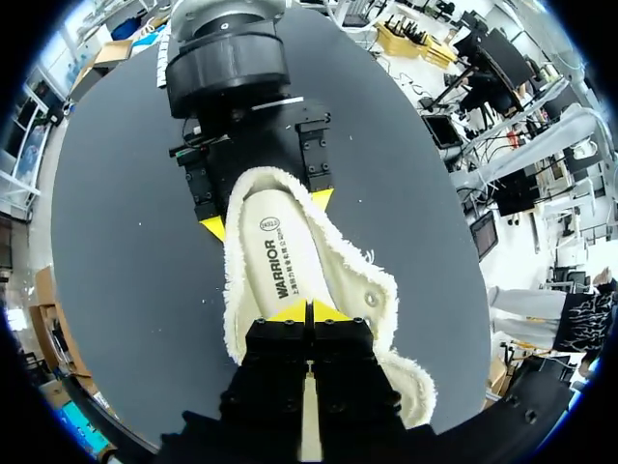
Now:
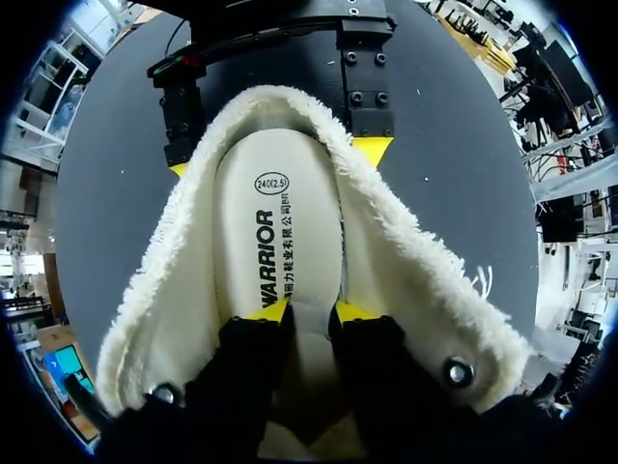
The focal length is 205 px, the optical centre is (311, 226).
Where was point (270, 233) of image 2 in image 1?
[275, 252]
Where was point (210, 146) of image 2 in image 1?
[236, 209]
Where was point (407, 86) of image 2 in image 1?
[343, 135]
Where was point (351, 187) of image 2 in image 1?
[315, 222]
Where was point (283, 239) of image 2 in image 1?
[283, 254]
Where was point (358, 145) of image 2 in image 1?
[315, 197]
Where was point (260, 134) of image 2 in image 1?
[257, 195]
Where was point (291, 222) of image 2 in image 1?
[285, 244]
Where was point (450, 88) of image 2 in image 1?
[377, 125]
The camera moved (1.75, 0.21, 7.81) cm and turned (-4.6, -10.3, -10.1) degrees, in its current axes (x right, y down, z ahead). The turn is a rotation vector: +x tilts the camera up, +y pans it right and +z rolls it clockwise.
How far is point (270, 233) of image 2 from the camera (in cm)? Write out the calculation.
In image 1: (275, 252)
Lens distortion: small
With the camera's turn undone = (275, 252) rotated by (4.6, 10.3, 10.1) degrees = (310, 232)
Disparity in x = 310 - 270 = 40 px
Pixels from centre = 310 - 311 = -1 px
Depth = (focal length * move right - pixels from centre * move ahead) / disparity = (205 * 1.75 - (-1) * 7.81) / 40 = (358.75 - (-7.81)) / 40 = 366.56 / 40 = 9.2 cm
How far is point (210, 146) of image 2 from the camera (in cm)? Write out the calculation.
In image 1: (236, 209)
Lens distortion: too large to triangulate
Estimated depth ~ 7.6 cm
